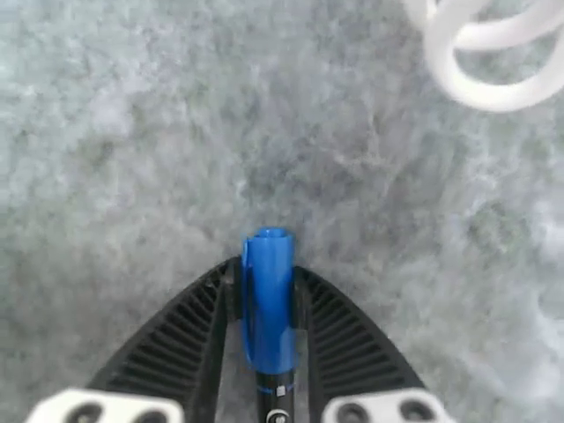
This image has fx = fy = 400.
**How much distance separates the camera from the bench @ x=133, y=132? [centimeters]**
The bench @ x=133, y=132 sits about 12.0 centimeters away.

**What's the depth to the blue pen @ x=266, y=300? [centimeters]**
Approximately 11.5 centimeters.

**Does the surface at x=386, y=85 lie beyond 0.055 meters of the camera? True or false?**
True.

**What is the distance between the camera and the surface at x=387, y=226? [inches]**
Around 5.0 inches.

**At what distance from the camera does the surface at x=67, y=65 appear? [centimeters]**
Approximately 11.7 centimeters.

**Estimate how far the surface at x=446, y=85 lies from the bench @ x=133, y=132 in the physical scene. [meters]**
Straight line: 0.098 meters.

